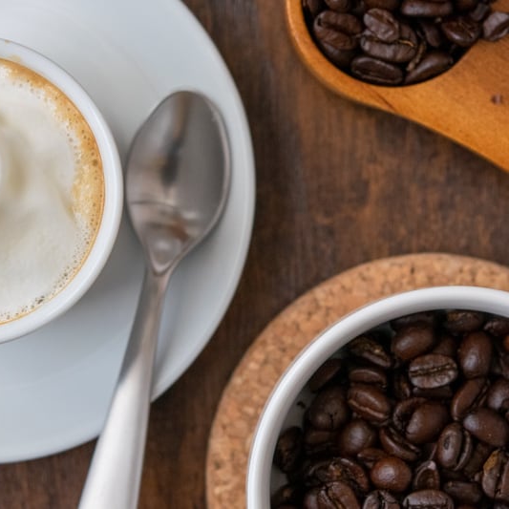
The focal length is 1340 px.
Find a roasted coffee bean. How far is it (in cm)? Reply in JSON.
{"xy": [338, 474], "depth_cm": 34.1}
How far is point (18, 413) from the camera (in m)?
0.35
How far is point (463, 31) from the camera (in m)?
0.35
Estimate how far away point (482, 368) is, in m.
0.34
